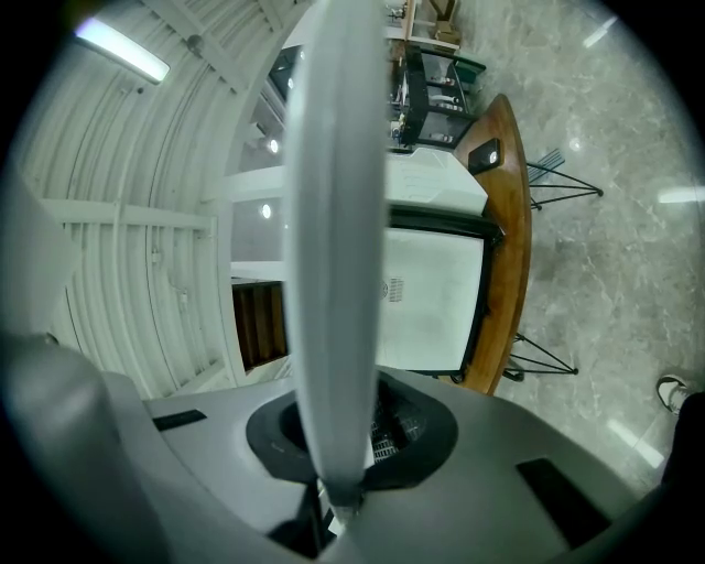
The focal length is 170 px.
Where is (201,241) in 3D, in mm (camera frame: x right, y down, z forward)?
(-1564, -400, 1324)

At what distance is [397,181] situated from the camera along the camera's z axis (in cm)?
39.2

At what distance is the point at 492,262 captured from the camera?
36.6 cm

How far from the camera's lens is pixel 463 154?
0.470 metres

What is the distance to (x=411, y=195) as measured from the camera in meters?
0.347

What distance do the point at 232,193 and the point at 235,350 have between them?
67.97 inches

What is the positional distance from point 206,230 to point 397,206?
187.3 centimetres

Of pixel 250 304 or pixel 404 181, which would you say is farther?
pixel 250 304

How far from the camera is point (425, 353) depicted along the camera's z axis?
1.371 ft

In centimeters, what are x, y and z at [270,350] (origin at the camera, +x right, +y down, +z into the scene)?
(-127.1, 106.6, 226.7)

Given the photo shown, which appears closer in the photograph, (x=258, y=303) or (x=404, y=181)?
(x=404, y=181)

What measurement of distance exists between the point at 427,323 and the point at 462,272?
159 mm

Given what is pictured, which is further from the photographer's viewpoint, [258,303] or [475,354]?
[258,303]

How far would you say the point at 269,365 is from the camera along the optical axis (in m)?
2.278

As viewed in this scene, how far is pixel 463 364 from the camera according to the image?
0.404m

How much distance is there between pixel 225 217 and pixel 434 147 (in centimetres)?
223.1

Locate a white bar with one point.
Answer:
(337,253)

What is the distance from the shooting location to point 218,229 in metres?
1.346
